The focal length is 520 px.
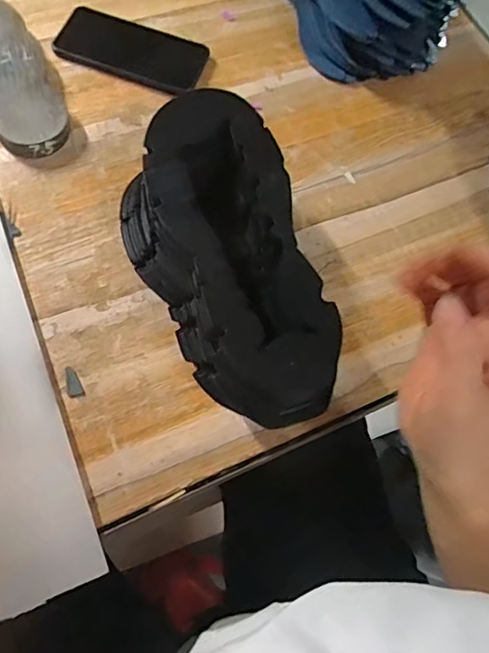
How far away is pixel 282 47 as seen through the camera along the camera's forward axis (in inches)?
23.57

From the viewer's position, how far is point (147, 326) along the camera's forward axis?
0.449 m

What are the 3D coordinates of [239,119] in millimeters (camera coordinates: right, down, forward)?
(-5, -172, 428)

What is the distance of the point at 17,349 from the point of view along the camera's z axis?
1.349 ft

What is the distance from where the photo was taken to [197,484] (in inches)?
16.00

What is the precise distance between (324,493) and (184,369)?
0.237m

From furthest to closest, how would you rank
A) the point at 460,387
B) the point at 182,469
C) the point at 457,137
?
the point at 457,137
the point at 182,469
the point at 460,387

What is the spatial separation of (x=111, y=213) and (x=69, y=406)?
0.189 metres

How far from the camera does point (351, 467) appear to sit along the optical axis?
1.805 ft

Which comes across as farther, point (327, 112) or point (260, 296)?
point (327, 112)

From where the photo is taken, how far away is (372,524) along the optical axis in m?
0.548

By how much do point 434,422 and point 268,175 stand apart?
22.4 cm

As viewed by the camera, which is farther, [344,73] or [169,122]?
[344,73]

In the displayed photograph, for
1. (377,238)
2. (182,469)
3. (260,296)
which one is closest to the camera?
(260,296)

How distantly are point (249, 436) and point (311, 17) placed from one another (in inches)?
19.46

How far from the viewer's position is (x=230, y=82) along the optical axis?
1.885ft

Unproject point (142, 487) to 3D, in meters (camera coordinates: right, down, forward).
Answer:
(-0.080, 0.124, 0.397)

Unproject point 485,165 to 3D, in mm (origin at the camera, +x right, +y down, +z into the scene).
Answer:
(251, -170, 572)

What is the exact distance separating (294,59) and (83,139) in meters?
0.261

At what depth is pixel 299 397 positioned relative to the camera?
0.376 metres

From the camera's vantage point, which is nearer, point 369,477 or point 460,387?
point 460,387

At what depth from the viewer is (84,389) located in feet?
1.358

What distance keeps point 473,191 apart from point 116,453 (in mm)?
444
